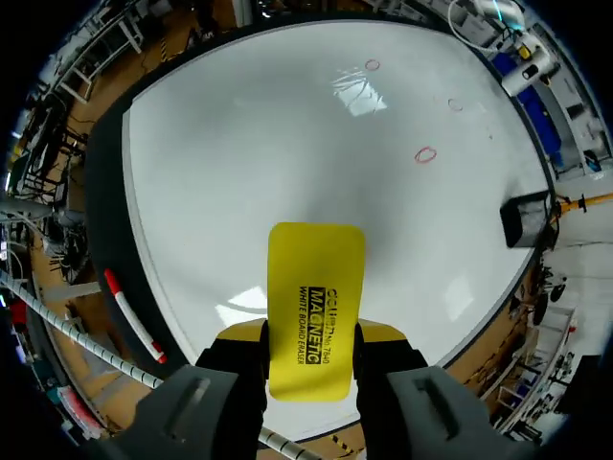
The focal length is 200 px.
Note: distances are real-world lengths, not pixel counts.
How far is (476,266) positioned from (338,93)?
0.293 m

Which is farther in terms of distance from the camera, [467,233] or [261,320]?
[467,233]

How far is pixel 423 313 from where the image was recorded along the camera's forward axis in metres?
0.197

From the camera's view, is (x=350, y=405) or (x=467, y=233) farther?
(x=467, y=233)

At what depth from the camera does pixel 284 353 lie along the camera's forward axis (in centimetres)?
9.3

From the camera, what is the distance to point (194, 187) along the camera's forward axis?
18.4 cm

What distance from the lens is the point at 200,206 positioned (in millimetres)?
183

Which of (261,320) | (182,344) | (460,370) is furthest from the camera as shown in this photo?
(460,370)

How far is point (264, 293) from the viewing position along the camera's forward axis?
184 mm

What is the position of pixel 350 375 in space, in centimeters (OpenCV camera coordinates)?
(2.2, 7.9, 9.2)

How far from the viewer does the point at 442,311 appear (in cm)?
19.9

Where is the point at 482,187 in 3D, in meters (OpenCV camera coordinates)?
(0.256, -0.071, 0.216)

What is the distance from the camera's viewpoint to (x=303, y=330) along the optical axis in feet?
0.307

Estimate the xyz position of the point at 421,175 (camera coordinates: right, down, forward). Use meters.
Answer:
(0.130, -0.069, 0.206)

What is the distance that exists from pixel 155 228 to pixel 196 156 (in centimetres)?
9.3

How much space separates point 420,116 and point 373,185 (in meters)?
0.139

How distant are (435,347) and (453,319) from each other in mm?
44

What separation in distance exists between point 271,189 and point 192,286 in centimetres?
12.9

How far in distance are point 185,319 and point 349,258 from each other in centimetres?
19.1

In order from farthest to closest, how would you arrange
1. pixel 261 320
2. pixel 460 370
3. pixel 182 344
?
pixel 460 370
pixel 182 344
pixel 261 320

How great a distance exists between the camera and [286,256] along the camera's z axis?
0.318 feet

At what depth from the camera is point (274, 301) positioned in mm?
95
